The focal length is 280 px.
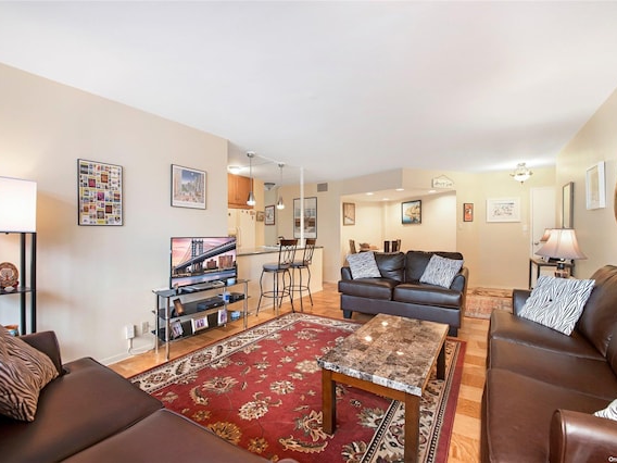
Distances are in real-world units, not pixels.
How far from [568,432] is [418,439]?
83 centimetres

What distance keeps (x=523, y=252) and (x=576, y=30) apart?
5.10 metres

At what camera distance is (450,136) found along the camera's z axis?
12.2ft

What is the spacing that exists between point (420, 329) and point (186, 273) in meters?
2.28

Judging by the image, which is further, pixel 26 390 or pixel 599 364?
pixel 599 364

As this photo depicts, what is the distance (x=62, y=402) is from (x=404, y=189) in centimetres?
570

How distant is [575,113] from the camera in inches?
121

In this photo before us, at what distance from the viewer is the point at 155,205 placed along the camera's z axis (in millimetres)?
2971

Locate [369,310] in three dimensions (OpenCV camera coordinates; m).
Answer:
(0.81, 1.05, 3.82)

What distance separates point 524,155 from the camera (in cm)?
470

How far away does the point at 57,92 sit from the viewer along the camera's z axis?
7.45 ft

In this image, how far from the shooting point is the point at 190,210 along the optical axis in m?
3.32

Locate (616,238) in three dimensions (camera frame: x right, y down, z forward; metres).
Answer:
(2.72, 0.06, 2.61)

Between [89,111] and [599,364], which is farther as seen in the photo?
[89,111]

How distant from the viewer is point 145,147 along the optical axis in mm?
2860

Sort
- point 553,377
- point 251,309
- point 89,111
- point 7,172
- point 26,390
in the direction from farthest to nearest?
point 251,309
point 89,111
point 7,172
point 553,377
point 26,390

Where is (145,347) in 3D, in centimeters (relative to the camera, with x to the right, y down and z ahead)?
(-168, 119, 285)

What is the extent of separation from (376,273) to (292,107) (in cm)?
256

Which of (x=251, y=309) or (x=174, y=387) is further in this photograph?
(x=251, y=309)

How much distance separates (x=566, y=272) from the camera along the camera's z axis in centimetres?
353

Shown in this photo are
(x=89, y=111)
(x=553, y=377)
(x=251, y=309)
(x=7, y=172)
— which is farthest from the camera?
(x=251, y=309)

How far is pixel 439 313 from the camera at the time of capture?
3.38m

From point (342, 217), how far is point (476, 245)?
2.88m
